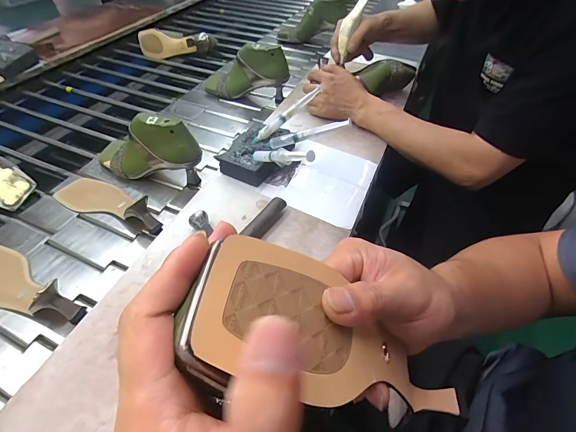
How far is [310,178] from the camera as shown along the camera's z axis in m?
0.543

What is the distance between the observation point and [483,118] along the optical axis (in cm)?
50.6

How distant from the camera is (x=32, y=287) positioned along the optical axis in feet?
1.478

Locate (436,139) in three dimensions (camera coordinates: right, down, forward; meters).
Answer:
(0.257, -0.133, 0.556)

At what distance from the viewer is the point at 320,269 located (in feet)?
0.653

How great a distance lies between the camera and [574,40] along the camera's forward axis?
439 millimetres

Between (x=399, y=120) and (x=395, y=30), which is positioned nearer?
(x=399, y=120)

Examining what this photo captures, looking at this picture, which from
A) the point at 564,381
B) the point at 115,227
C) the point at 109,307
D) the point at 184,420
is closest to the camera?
the point at 184,420

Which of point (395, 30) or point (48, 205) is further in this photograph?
point (395, 30)

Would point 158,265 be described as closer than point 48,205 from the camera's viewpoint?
Yes

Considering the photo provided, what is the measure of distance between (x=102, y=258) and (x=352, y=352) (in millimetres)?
453

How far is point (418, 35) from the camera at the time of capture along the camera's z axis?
75.8 centimetres

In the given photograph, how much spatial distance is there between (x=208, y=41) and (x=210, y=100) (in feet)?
0.944

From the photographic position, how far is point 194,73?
974 millimetres

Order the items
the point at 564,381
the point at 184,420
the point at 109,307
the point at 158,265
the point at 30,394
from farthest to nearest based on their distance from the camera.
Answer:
the point at 158,265, the point at 109,307, the point at 30,394, the point at 564,381, the point at 184,420

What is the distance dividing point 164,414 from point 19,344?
1.414 ft

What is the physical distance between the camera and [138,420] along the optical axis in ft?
0.371

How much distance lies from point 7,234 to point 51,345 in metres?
0.235

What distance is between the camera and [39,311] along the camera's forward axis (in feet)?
1.335

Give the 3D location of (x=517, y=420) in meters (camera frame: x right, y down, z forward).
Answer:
(0.219, 0.195, 0.305)

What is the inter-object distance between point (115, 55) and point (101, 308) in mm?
976

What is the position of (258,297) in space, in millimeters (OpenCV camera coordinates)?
(-14, 39, 155)

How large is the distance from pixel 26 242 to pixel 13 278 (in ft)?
0.237
